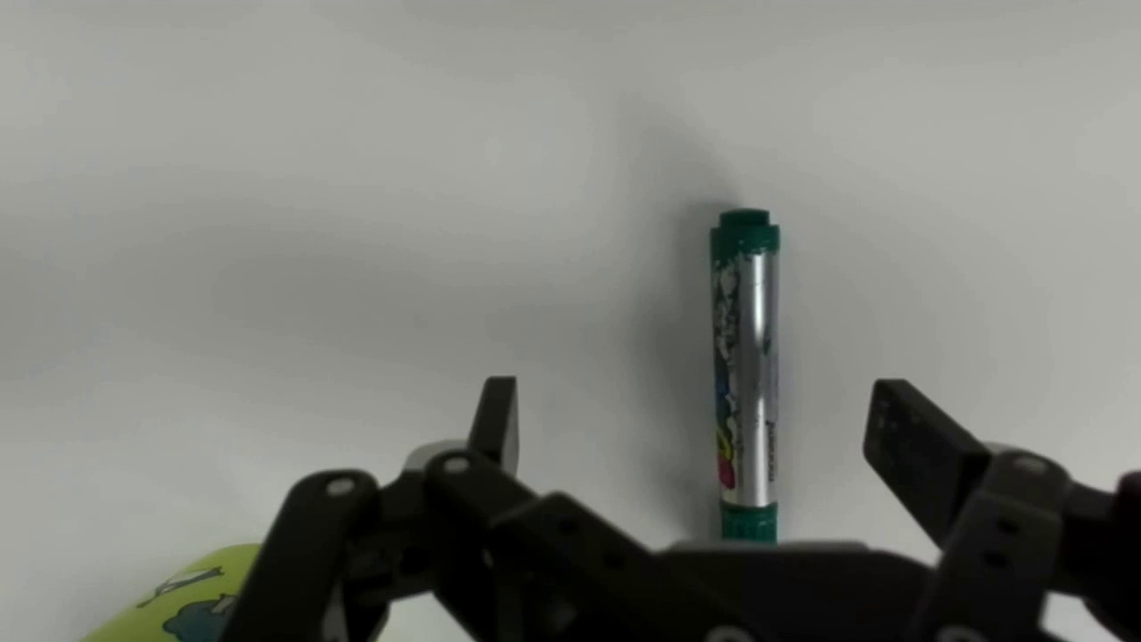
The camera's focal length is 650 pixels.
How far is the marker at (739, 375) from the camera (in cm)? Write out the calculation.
Real size ≈ 1.8 cm
Endpoints: (714, 375), (778, 375)
Size in pixels = 778 - 714 = 64 px
Depth = focal length · real size / size in pixels = 650 · 1.8 / 64 = 18.3 cm
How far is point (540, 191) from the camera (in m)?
0.204
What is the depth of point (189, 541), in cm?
23.1
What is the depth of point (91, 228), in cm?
21.9
